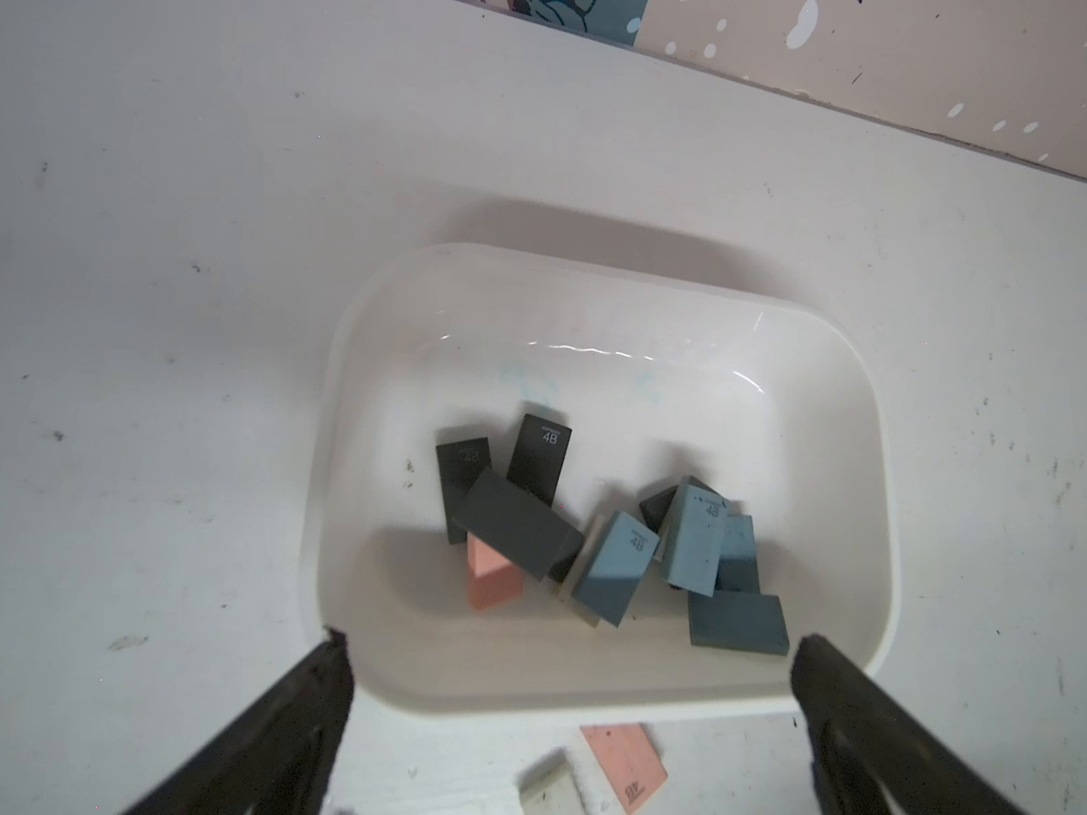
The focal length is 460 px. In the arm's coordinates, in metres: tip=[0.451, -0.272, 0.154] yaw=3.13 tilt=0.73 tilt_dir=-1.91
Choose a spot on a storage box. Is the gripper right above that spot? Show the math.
Storage box: at (623, 319)
Going straight down, the gripper lands at: (494, 575)
Error right in the picture ≈ 0.057 m
Error up in the picture ≈ 0.113 m
Picture right, in the arm's axes = (cos(yaw), sin(yaw)) = (cos(3.13), sin(3.13)) = (-1.000, 0.012)
Picture up, in the arm's axes = (-sin(yaw), cos(yaw)) = (-0.012, -1.000)
Move = error right · picture right + error up · picture up = 0.057 · (-1.000, 0.012) + 0.113 · (-0.012, -1.000) = (-0.058, -0.112) m
New position = tip + move = (0.451, -0.272) + (-0.058, -0.112) = (0.393, -0.384) m
Distance to move = √((-0.058)² + (-0.112)²) = 0.126 m
Lined up (within 0.02 m)? 0.126 ≥ 0.02, so no
